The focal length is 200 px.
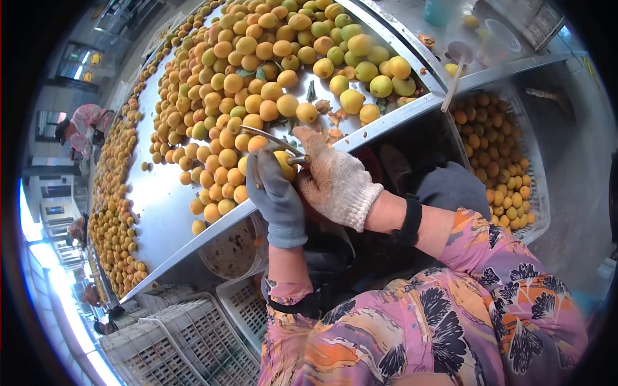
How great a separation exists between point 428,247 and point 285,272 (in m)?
0.191

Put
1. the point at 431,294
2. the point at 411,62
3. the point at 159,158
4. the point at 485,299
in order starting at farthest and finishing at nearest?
the point at 159,158 → the point at 411,62 → the point at 431,294 → the point at 485,299

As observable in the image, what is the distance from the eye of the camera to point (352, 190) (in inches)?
8.91

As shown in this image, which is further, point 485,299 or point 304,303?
point 304,303

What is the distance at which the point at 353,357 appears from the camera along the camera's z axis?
0.169 m

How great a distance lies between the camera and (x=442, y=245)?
211 mm

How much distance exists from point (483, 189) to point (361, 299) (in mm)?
263

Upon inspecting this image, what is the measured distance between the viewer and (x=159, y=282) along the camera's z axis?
1.072 m

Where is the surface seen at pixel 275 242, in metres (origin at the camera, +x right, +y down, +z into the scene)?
(-0.064, 0.057, 0.255)

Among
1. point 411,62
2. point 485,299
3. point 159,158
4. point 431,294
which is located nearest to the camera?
point 485,299

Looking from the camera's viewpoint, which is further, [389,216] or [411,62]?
[411,62]

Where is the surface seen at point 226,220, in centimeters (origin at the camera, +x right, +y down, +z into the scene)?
(-19.4, 4.3, 36.5)

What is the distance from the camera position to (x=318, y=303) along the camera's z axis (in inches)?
11.63

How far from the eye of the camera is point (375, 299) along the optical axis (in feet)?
0.841

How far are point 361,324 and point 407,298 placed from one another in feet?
0.230

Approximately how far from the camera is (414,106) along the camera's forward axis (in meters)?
0.275

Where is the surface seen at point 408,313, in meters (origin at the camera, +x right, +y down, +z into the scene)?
(0.108, 0.146, 0.204)

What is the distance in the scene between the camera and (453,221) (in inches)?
8.27

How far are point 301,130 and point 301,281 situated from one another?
0.680 feet

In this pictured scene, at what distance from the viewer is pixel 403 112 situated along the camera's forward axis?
28.0 centimetres

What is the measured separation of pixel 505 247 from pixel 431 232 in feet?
0.361

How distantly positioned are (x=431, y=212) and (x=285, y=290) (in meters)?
0.222
